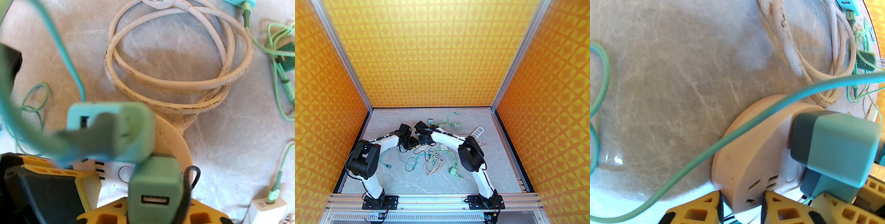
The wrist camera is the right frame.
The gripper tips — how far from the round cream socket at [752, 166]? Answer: 0.032 metres
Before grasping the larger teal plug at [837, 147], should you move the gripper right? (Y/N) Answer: Y
